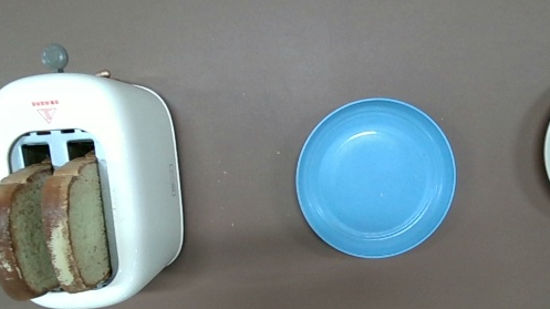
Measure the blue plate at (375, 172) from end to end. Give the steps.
Actual span ≈ 19.8 cm
Edges: (376, 99), (376, 257)
Span in pixels = 257 - 99 = 158 px
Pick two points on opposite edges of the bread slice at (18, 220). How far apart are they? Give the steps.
Actual span ≈ 10.4 cm
Edges: (16, 172), (22, 299)
Span in pixels = √((22 - 16)² + (299 - 172)²) = 127 px
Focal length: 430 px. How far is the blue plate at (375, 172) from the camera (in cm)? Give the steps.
Distance from the camera = focal length · actual span / span in pixels = 430 · 19.8 / 158 = 53.9 cm
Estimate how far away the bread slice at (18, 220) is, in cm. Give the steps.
Distance from the camera = focal length · actual span / span in pixels = 430 · 10.4 / 127 = 35.2 cm
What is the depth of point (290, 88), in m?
0.53
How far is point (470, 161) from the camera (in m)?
0.55
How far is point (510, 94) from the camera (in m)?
0.54
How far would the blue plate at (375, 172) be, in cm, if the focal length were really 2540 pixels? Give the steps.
Distance from the camera = focal length · actual span / span in pixels = 2540 · 19.8 / 158 = 318.3 cm
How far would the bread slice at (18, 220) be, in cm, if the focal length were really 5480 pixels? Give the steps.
Distance from the camera = focal length · actual span / span in pixels = 5480 · 10.4 / 127 = 448.8 cm
